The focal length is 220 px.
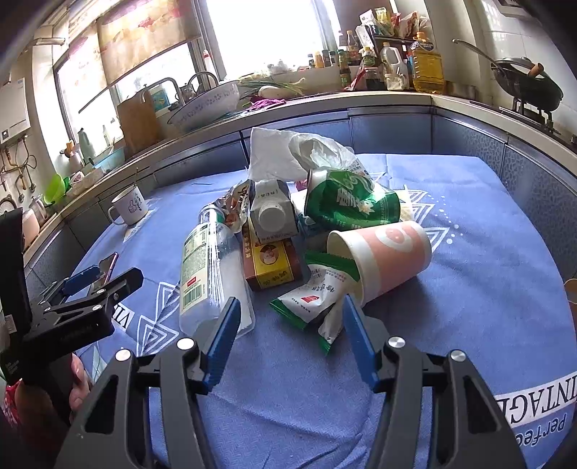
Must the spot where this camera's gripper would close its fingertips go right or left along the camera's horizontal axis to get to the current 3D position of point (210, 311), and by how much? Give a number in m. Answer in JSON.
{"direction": "left", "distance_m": 0.066}

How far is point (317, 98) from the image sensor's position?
0.68 meters

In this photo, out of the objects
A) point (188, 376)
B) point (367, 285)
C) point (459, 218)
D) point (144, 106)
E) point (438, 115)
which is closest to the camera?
point (188, 376)

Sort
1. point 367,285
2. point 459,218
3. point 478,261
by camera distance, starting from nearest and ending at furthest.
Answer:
point 367,285
point 478,261
point 459,218

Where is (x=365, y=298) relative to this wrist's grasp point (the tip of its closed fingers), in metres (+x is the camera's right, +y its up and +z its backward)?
(0.057, -0.004, -0.032)

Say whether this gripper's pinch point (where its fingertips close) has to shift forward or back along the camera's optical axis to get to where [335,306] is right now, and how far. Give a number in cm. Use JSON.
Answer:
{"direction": "forward", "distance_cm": 4.8}

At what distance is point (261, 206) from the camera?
23.3cm

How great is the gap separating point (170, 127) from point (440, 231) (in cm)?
137.1

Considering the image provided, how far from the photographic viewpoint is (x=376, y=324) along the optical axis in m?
0.09

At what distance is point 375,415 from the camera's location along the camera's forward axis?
123 mm

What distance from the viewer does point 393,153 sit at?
30.06 inches

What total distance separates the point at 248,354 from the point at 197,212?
336 mm

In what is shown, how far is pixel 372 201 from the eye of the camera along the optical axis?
0.23 meters

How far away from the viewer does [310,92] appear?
0.99 metres

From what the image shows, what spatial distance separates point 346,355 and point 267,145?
0.759ft

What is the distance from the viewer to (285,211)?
0.23m

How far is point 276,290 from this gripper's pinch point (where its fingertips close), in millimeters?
110

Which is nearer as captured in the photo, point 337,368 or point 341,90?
point 337,368

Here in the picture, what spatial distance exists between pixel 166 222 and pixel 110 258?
0.560 ft

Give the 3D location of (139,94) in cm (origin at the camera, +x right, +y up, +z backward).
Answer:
(-87.5, 87.3, -82.5)

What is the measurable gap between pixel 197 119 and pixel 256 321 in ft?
2.67

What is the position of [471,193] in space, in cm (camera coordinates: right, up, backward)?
(29.0, 8.4, -26.2)

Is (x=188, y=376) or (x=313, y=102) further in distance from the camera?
(x=313, y=102)

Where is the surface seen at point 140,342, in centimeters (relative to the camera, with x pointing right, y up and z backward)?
(-19.5, -12.6, -21.9)

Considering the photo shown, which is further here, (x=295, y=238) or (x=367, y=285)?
(x=295, y=238)

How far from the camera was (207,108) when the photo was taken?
0.68 metres

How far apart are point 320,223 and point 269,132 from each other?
12.1cm
